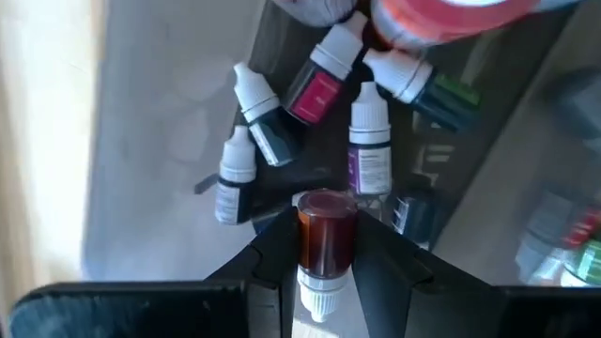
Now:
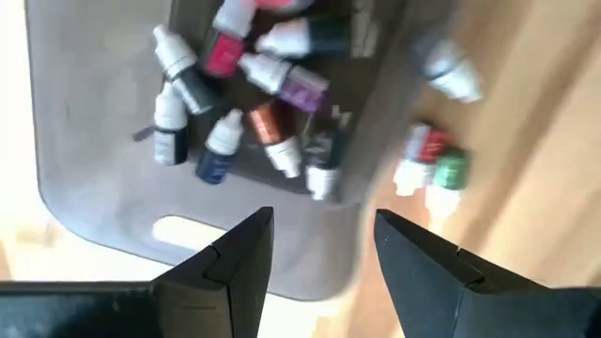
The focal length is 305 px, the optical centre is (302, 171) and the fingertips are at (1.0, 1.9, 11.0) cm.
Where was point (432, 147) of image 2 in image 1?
[576, 229]
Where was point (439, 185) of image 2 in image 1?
[577, 277]
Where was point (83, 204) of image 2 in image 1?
[126, 265]
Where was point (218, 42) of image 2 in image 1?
[310, 83]
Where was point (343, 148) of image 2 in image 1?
[438, 219]
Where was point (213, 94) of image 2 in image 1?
[294, 145]
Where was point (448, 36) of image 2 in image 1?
out of view
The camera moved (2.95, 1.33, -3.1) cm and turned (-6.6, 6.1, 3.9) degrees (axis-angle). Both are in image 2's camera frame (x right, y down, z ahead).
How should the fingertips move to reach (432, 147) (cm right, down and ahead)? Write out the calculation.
Match in image 1: (576, 229)
Lens distortion: small
Without the rotation = (576, 229) rotated by (6.6, -6.1, -3.9) degrees = (522, 174)
Parallax in x = 522 - 432 = 90 px
Pixels from centre = 522 - 302 = 220 px
Depth = (focal length · move right - pixels from centre · move ahead) / parallax = (305 · 2.95 - 220 · (-3.1)) / 90 = (899.75 - (-682)) / 90 = 1581.75 / 90 = 17.6 cm
Right of the camera = (x - centre x) · depth / focal length = (432 - 302) · 17.6 / 305 = 7.5 cm
Down from the camera = (y - centre y) · depth / focal length = (147 - 171) · 17.6 / 305 = -1.4 cm
Offset = (right, down, depth) - fingertips = (7.5, -1.4, 17.6) - (1.0, 1.9, 11.0) = (6.5, -3.3, 6.6) cm
Between the fingers? no
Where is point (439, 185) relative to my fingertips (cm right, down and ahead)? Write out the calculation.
Match in image 1: (577, 277)
Lens distortion: small
Without the rotation = (577, 277) rotated by (6.6, -6.1, -3.9) degrees = (521, 216)
Parallax in x = 521 - 439 = 82 px
Pixels from centre = 521 - 302 = 219 px
Depth = (focal length · move right - pixels from centre · move ahead) / parallax = (305 · 2.95 - 219 · (-3.1)) / 82 = (899.75 - (-678.9)) / 82 = 1578.65 / 82 = 19.3 cm
Right of the camera = (x - centre x) · depth / focal length = (439 - 302) · 19.3 / 305 = 8.7 cm
Down from the camera = (y - centre y) · depth / focal length = (185 - 171) · 19.3 / 305 = 0.9 cm
Offset = (right, down, depth) - fingertips = (8.7, 0.9, 19.3) - (1.0, 1.9, 11.0) = (7.7, -1.0, 8.3) cm
Between the fingers? no
